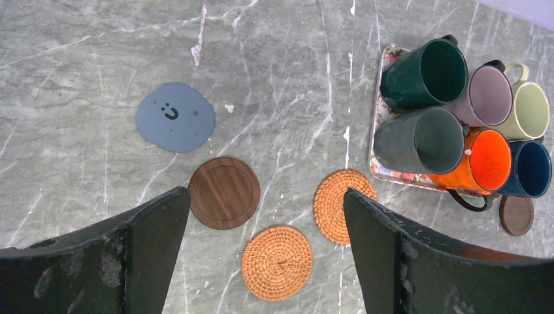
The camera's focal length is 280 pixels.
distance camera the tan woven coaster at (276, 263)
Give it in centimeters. 37.2 cm
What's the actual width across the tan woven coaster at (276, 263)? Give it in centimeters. 9.8 cm
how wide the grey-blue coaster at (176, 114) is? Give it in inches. 3.3 in
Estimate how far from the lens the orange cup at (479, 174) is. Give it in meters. 0.420 m
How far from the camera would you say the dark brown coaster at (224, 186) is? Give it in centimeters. 35.4 cm
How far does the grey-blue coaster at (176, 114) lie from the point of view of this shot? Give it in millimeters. 341 mm
